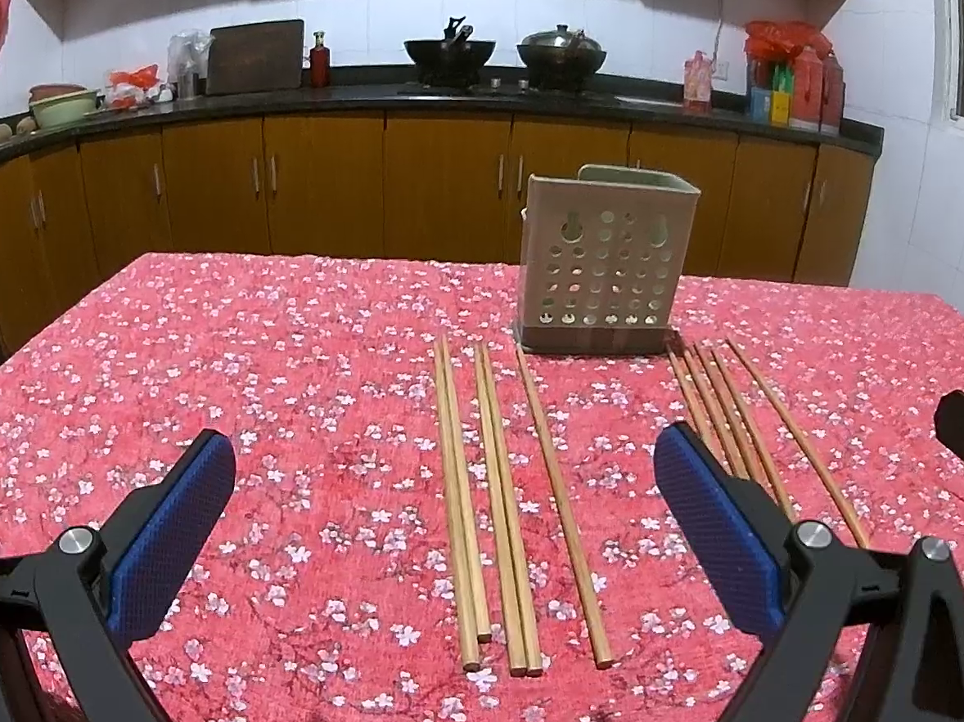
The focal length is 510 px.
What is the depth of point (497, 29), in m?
1.84
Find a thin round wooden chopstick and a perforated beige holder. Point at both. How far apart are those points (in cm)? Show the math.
Thin round wooden chopstick: pixel (453, 410), depth ~ 33.5 cm
Perforated beige holder: pixel (608, 232), depth ~ 36.4 cm
Difference in the image plane ~ 17.0 cm
Depth difference = 36.4 - 33.5 = 2.9 cm
Total distance = sqrt(difference in the image plane**2 + depth difference**2) = sqrt(17.0**2 + 2.9**2) = 17.2 cm
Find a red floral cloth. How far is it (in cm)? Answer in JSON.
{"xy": [304, 656], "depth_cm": 16.7}
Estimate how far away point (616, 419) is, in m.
0.33
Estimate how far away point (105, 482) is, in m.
0.24
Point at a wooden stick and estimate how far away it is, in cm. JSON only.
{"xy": [498, 432], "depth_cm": 30.9}
